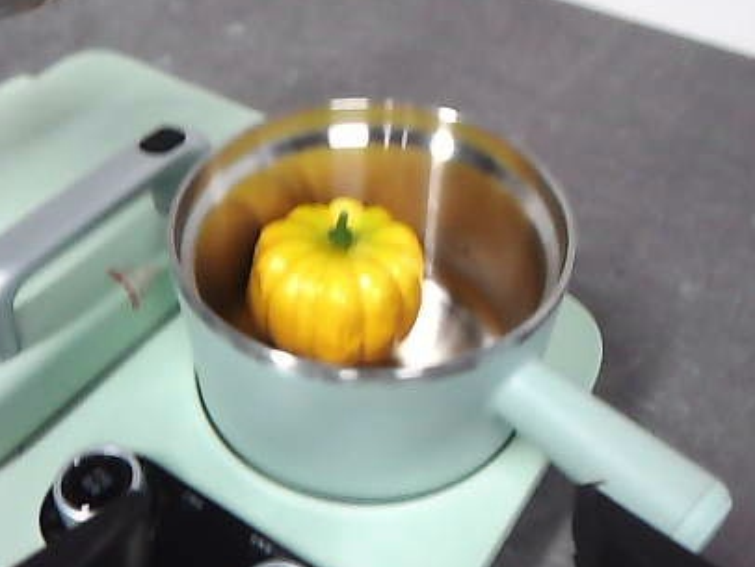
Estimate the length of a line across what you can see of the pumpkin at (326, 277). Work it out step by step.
True size ~ 7.5 cm
Edges: (253, 263), (421, 297)
Size in the image = sqrt((421 - 253)**2 + (297 - 263)**2) = 171 px
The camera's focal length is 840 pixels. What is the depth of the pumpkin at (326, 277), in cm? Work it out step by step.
Distance from the camera = focal length * true size / size in the image = 840 * 7.5 / 171 = 36.8 cm
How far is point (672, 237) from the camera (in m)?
0.527
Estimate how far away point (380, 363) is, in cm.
38.0
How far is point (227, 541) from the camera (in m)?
0.323
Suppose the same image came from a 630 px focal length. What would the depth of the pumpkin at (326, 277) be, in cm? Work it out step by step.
Distance from the camera = focal length * true size / size in the image = 630 * 7.5 / 171 = 27.6 cm
